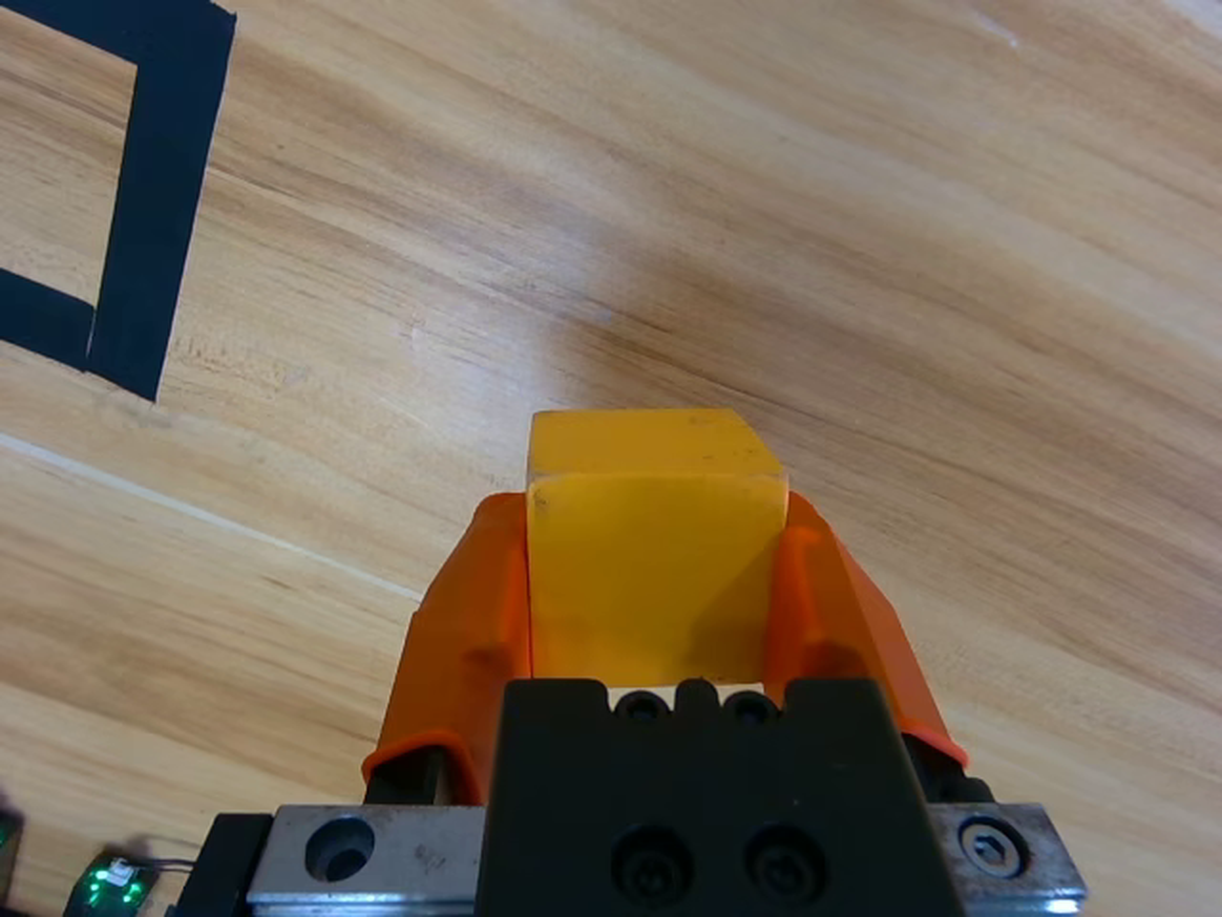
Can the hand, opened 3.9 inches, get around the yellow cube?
yes

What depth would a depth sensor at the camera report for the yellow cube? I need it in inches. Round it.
5 inches

